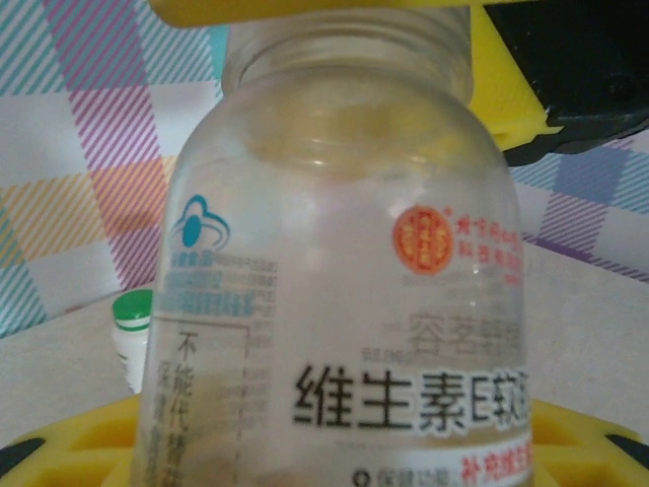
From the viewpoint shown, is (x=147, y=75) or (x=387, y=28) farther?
(x=147, y=75)

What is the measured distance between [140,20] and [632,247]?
75.7 cm

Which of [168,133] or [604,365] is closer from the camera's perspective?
[604,365]

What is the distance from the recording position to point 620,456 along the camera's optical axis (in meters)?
0.056

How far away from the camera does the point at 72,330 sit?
1.510ft

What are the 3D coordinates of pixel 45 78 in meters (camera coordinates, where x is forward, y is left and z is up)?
(0.405, 0.282, 0.171)

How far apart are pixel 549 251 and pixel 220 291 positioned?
707mm

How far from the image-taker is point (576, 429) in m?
0.062

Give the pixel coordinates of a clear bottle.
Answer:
(335,304)

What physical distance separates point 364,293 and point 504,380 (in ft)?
0.070

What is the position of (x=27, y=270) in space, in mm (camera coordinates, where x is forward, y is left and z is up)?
(451, 333, -29)

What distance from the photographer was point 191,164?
6.2cm

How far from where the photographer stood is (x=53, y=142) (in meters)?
0.428

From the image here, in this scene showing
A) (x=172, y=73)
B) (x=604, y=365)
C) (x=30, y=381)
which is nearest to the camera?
(x=30, y=381)

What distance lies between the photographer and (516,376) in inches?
2.07

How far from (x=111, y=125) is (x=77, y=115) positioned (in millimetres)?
35

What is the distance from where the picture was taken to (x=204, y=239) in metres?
0.055

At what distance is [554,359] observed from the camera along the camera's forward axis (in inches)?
16.87
